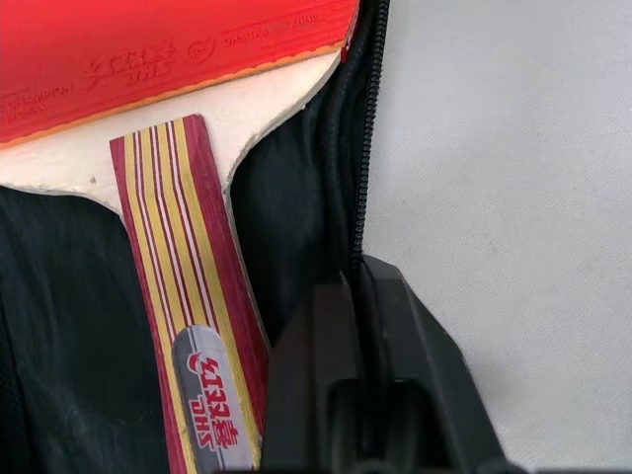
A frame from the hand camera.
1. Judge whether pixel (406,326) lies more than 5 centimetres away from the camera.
yes
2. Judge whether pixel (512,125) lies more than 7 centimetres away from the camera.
yes
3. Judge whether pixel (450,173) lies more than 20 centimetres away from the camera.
no
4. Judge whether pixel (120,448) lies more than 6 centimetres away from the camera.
yes
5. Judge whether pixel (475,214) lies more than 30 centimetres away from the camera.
no
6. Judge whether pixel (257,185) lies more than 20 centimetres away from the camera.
no
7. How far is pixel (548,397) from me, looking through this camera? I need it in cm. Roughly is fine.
~11 centimetres
